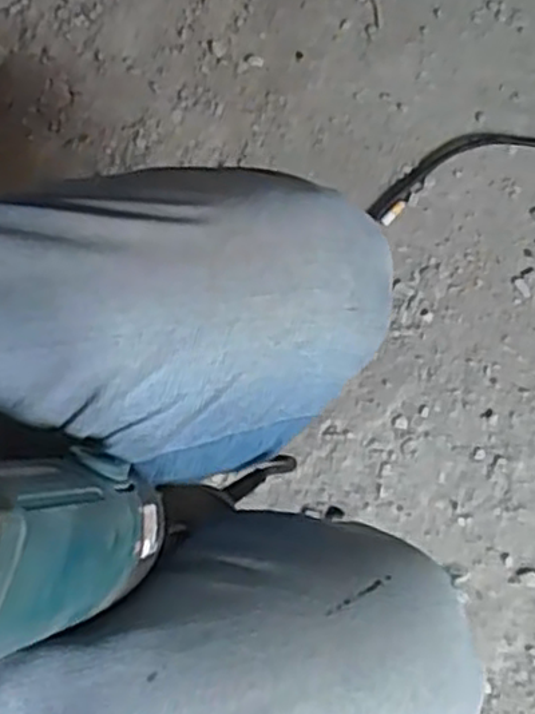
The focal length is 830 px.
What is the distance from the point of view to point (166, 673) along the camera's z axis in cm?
35.4

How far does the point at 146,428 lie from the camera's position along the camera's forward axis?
39.0cm

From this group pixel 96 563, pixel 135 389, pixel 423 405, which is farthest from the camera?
pixel 423 405

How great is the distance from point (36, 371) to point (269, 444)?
116 mm

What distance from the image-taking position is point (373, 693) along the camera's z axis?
0.353 meters

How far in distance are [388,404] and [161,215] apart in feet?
1.260

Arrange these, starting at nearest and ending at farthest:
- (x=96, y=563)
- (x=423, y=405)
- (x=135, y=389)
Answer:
(x=96, y=563) → (x=135, y=389) → (x=423, y=405)

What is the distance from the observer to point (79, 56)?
815mm

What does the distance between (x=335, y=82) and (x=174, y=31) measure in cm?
17.4

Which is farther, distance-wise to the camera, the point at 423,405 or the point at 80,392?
the point at 423,405

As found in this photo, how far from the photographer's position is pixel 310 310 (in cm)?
37.0

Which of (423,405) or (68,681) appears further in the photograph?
(423,405)

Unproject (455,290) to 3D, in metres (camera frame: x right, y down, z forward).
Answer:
(0.169, -0.059, 0.736)

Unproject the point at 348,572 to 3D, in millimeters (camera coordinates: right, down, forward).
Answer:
(37, 93, 383)

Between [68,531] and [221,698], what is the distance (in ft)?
0.310

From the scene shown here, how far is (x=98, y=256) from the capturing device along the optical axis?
373mm

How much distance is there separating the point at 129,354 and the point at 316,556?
0.124 m

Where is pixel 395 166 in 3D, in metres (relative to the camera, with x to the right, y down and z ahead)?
(0.121, -0.181, 0.771)

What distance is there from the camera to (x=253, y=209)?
0.383m

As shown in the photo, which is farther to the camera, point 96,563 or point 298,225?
point 298,225

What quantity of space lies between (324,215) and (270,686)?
19.5 cm

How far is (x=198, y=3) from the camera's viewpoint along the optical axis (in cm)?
82.8

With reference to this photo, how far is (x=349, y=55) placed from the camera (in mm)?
789
